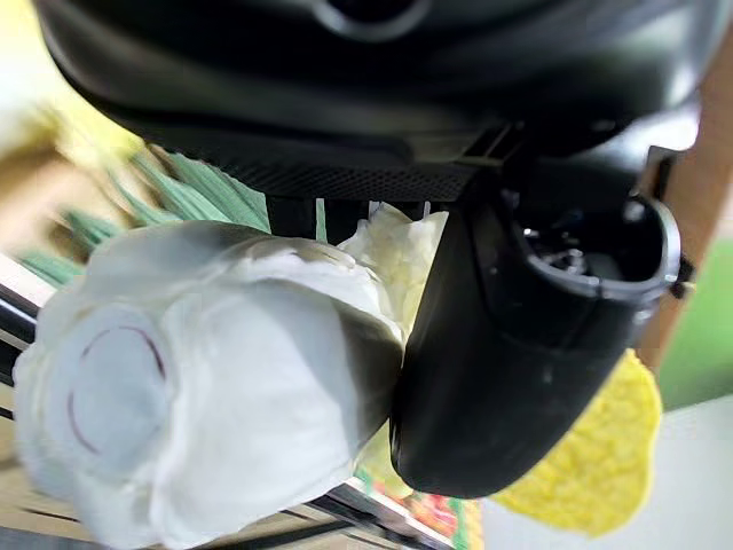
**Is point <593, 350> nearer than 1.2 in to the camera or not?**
No

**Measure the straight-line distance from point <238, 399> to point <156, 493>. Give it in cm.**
2.1

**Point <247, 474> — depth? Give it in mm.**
64

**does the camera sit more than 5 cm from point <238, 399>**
Yes

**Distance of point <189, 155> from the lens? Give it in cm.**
6.3

